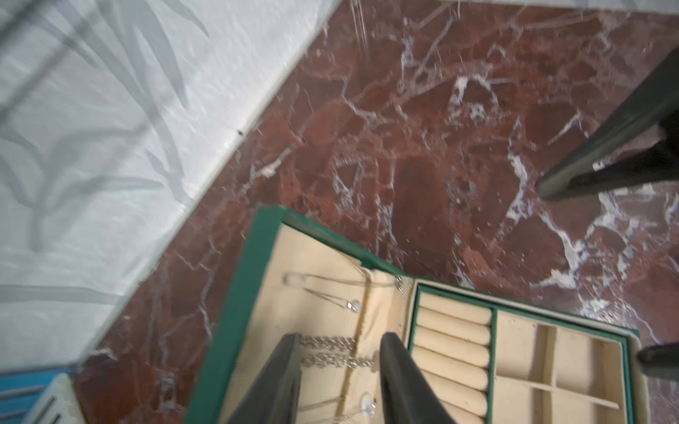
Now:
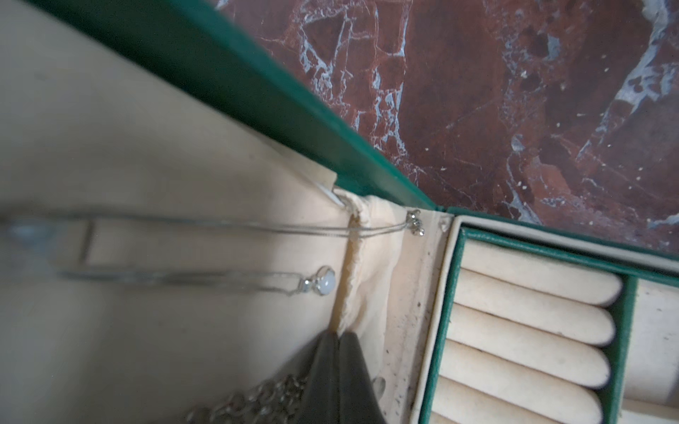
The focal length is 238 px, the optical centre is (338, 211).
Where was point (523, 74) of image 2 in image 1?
[458, 201]
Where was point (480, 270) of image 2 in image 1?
[429, 307]
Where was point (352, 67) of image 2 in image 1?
[363, 192]
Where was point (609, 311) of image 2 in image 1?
[490, 327]
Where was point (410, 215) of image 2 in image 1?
[396, 279]
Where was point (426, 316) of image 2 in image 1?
[403, 331]
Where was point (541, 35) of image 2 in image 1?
[466, 181]
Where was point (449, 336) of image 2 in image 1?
[415, 343]
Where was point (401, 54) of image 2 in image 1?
[391, 186]
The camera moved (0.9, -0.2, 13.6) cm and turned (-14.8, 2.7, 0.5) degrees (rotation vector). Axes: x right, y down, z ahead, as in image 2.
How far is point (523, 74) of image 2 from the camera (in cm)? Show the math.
In image 1: (458, 201)
Lens distortion: small, but non-square pixels can throw off triangulation
Estimated depth: about 17.1 cm
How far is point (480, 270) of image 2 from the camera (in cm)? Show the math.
In image 1: (429, 307)
Lens distortion: small
Without the rotation = (429, 307) rotated by (14.8, -2.7, -0.5) degrees = (411, 239)
Disparity in x = 411 - 480 = -69 px
Pixels from centre = 411 - 338 = 73 px
Depth = (focal length * move right - pixels from centre * move ahead) / disparity = (238 * 0.9 - 73 * 13.6) / (-69) = (214.2 - 992.8) / (-69) = -778.6 / (-69) = 11.3 cm
